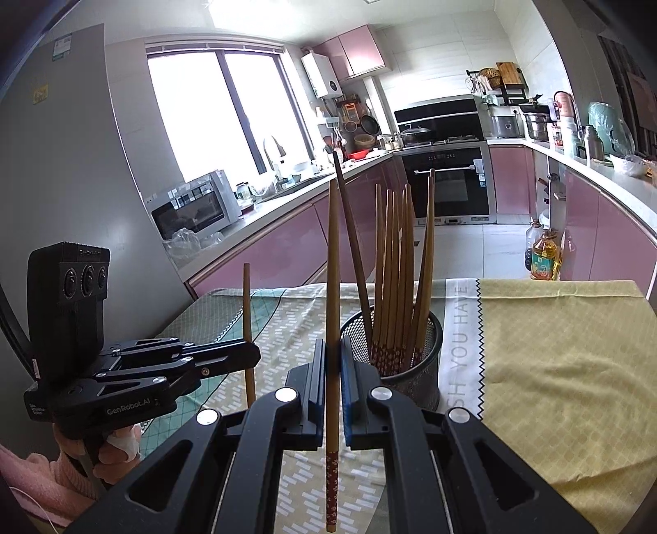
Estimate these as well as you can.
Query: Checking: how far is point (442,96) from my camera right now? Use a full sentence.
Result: Along the camera's viewing axis, point (442,96) is 1.89 m out.
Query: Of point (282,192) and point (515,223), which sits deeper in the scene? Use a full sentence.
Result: In terms of distance to the camera, between point (282,192) and point (515,223) the larger belongs to point (515,223).
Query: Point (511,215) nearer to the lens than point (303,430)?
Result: no
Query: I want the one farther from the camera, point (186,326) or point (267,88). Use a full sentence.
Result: Ranking point (186,326) and point (267,88) by depth, the farther comes out as point (267,88).
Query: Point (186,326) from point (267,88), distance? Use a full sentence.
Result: The distance from point (186,326) to point (267,88) is 2.26 m.
